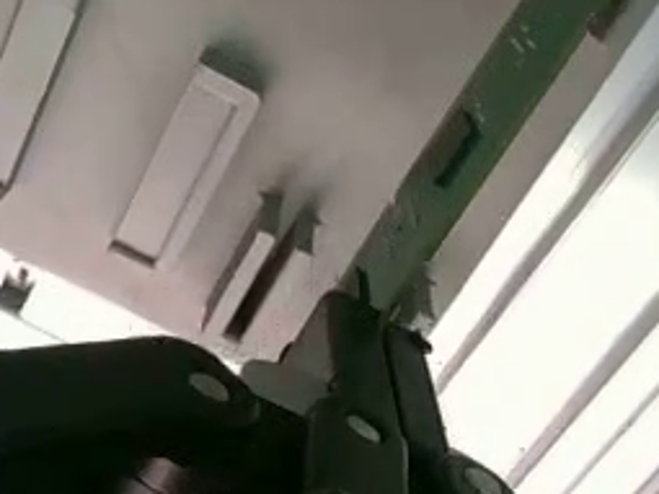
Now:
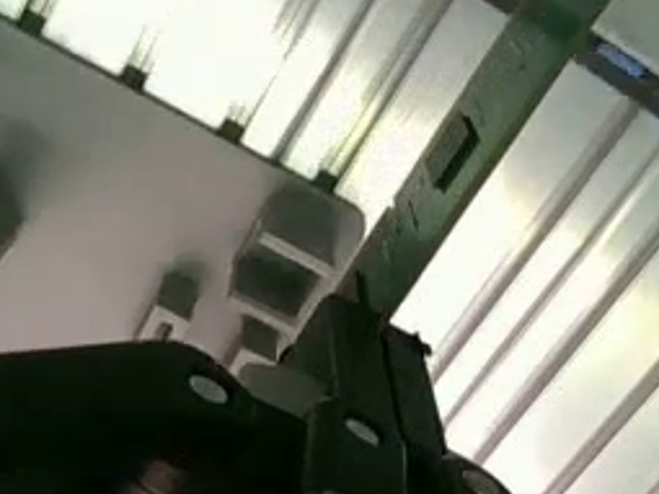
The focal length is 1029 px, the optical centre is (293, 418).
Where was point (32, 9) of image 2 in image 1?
out of view
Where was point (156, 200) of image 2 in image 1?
out of view
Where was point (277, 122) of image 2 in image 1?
out of view
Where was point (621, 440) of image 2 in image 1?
out of view
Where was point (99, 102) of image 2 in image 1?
out of view
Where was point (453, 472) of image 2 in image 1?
on the gripper
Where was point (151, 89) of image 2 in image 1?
out of view
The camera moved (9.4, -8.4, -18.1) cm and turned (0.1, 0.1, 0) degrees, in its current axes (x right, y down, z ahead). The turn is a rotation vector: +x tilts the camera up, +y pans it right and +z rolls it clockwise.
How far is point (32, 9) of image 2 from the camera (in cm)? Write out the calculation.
In image 1: out of view, so can't triangulate
Estimated depth ≈ 35.6 cm
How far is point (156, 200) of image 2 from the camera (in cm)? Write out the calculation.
In image 1: out of view, so can't triangulate
Estimated depth ≈ 38.4 cm
